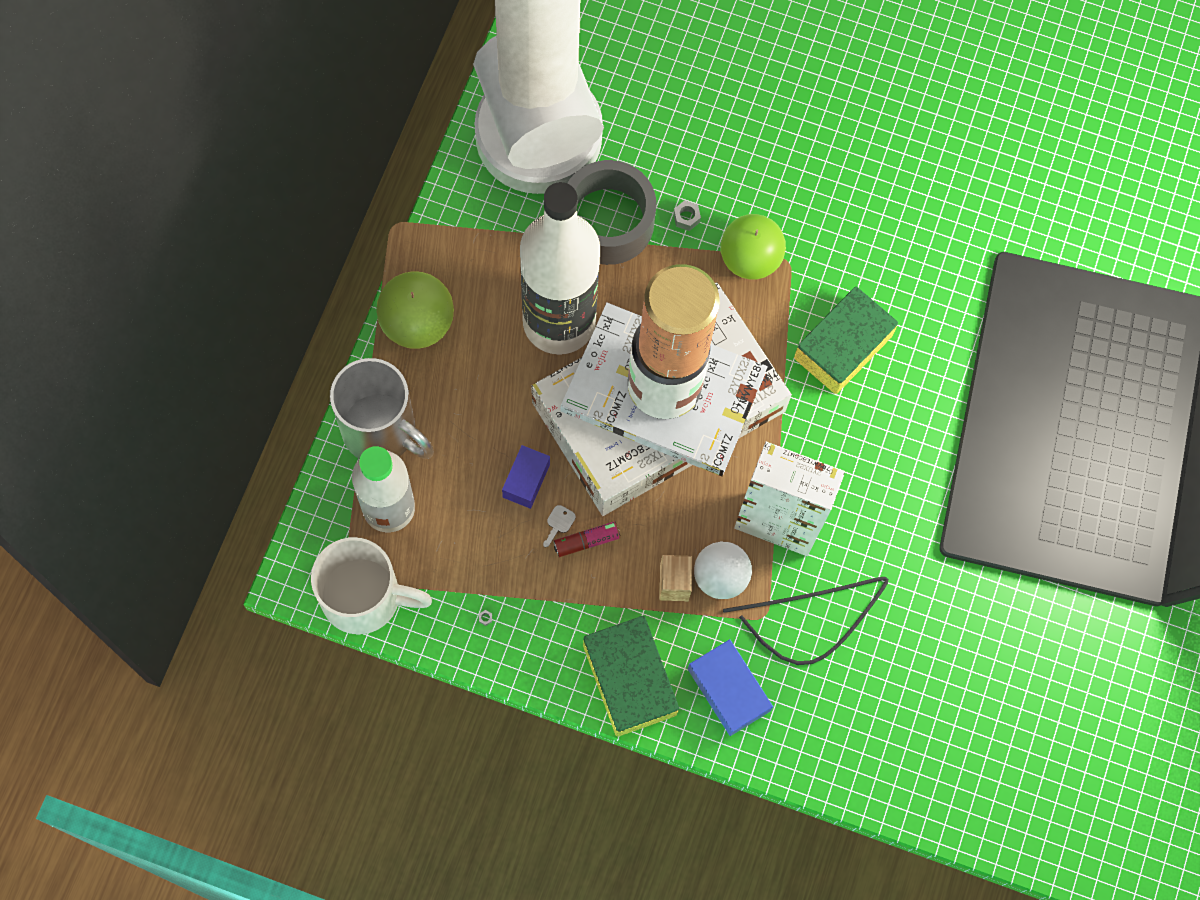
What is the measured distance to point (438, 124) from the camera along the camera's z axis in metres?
3.092

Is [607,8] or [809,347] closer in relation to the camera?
[809,347]

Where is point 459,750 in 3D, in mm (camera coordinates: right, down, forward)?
(-202, 431, 2797)

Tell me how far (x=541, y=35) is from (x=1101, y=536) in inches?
29.32

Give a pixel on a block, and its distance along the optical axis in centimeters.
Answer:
(526, 476), 194.1 centimeters

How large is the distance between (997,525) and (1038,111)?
0.474 m

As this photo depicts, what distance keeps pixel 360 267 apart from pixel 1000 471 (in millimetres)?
1336

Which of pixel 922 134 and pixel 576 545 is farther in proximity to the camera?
pixel 922 134

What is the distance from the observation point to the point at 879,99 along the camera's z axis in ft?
6.915

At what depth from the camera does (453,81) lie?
311.6 cm

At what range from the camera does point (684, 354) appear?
1748 mm

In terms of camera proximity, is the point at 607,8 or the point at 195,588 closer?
the point at 607,8

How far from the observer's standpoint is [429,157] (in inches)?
121.05

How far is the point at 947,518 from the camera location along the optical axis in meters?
1.957

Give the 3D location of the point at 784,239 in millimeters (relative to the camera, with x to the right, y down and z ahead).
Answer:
(190, -217, 2009)

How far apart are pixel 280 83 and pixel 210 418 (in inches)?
18.62

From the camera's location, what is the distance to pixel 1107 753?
1901 mm

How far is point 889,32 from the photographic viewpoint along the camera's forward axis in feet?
6.996
